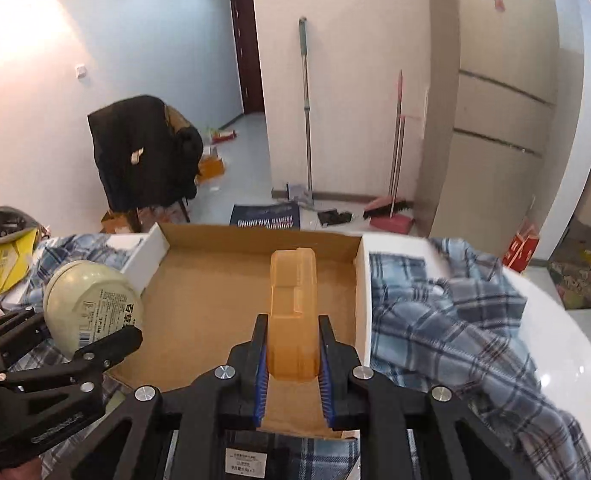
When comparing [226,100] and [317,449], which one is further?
[226,100]

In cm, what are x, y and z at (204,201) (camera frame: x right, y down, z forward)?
(-68.1, -29.3, 188.3)

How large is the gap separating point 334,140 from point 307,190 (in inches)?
15.14

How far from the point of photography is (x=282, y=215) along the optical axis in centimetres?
163.9

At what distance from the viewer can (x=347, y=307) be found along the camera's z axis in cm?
23.8

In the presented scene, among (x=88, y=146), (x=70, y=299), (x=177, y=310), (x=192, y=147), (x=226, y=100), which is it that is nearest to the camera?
(x=70, y=299)

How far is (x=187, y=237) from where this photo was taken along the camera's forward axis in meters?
0.297

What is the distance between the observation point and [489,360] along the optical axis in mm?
148

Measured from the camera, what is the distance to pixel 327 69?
1.215 metres

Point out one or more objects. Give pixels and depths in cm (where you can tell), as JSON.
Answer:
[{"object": "white label", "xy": [254, 461], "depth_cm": 12.9}, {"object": "box", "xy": [213, 286], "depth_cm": 26.7}, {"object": "mop", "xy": [305, 107], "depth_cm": 136.2}, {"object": "tall fridge", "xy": [499, 111]}, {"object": "black coat", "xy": [143, 154], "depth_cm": 116.3}, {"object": "white round table", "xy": [563, 346]}]

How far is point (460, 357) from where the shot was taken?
0.513 feet

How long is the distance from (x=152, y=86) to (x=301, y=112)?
165.5 cm

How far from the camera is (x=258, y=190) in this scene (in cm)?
193.8

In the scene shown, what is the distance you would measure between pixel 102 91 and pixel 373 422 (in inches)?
91.97

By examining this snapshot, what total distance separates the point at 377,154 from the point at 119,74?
2.120 meters

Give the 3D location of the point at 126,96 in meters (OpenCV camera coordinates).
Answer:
(-1.417, -1.249, 1.637)

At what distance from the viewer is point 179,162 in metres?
1.277

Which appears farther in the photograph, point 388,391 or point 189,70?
point 189,70
